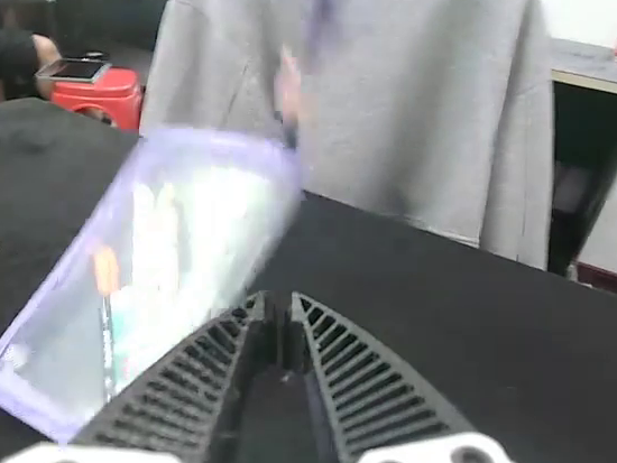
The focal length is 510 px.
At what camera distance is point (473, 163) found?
601 millimetres

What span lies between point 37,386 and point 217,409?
0.266 metres

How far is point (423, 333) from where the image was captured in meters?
0.373

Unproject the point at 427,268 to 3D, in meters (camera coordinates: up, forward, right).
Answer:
(-0.032, 0.439, 0.103)

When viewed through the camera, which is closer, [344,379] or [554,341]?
[344,379]

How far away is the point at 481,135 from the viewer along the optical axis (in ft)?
1.940

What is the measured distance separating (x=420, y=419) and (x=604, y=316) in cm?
38.8

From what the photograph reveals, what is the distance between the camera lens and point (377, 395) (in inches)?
3.79

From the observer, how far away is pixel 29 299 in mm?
374

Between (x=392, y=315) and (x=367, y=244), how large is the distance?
9.1cm

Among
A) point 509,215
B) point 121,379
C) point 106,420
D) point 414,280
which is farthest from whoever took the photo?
point 509,215

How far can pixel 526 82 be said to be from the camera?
23.29 inches

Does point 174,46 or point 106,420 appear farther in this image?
point 174,46

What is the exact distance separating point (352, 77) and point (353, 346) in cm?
49.7

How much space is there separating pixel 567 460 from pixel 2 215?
0.473 metres

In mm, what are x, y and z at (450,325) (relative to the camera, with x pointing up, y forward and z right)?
(-70, 383, 106)

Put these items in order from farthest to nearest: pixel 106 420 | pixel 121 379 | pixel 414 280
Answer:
1. pixel 414 280
2. pixel 121 379
3. pixel 106 420

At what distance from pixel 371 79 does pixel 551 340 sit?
0.326 m

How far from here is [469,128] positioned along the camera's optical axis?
581mm

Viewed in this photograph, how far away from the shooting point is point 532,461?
0.977 feet

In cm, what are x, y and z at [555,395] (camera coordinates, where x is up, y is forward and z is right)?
(-10.7, 33.9, 16.3)

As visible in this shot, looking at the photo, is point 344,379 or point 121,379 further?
point 121,379

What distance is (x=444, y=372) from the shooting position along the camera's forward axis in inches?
13.60
